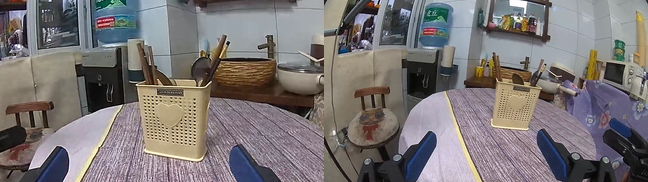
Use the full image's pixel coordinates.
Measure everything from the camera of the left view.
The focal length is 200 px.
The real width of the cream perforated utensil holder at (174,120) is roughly 13.4 cm.
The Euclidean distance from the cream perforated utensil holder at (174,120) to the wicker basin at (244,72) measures 66.6 cm.
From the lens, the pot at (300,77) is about 68.1 cm away.
